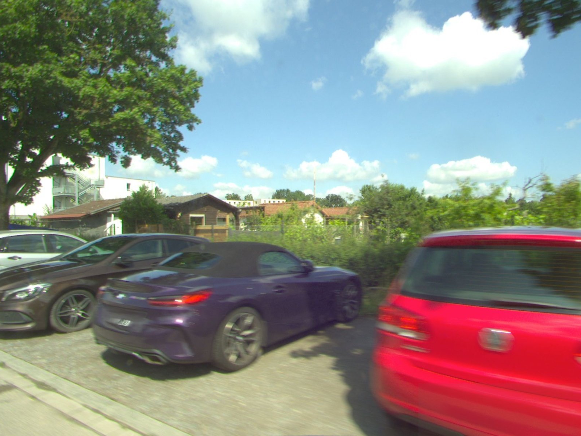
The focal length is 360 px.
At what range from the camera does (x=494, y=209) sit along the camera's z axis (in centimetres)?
1056

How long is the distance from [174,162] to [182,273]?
8.87 metres

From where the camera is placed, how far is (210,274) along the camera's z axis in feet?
13.1

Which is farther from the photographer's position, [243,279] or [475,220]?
[475,220]

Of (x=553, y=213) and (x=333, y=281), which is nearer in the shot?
(x=333, y=281)

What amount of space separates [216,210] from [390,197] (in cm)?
911

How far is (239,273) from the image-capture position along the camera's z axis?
418 cm

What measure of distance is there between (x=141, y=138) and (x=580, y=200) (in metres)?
11.7

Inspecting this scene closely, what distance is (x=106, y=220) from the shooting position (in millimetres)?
21733

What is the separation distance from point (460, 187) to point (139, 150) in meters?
9.92

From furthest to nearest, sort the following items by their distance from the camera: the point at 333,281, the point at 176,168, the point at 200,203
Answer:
the point at 200,203 → the point at 176,168 → the point at 333,281

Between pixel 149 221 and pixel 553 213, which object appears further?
pixel 149 221

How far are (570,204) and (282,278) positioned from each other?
8822 millimetres

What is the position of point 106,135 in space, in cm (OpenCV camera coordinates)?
(-580, -249, 1170)

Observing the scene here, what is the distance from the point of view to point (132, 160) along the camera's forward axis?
13107mm

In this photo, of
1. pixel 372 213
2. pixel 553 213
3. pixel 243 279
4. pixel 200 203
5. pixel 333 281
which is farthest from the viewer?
pixel 200 203

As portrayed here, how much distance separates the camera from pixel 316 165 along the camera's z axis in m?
23.7

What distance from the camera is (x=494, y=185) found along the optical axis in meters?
10.3

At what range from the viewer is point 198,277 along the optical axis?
398 cm

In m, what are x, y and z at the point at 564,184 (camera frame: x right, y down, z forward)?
(8.00, -0.95, 9.96)

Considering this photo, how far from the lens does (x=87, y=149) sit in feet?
34.7

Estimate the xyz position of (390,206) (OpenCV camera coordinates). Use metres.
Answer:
(4.47, -0.49, 15.61)

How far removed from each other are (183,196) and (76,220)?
6.28 m
